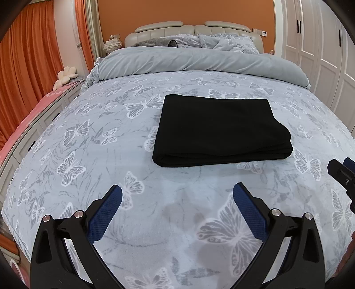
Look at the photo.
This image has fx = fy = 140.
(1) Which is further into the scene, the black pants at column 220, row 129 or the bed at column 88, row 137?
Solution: the bed
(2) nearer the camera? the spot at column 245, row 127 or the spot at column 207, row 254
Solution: the spot at column 207, row 254
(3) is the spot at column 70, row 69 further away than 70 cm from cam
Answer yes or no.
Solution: yes
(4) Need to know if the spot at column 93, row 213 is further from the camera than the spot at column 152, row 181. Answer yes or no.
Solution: no
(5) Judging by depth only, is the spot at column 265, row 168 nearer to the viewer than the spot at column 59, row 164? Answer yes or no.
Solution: yes
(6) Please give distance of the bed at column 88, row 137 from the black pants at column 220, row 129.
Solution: about 37.7 cm
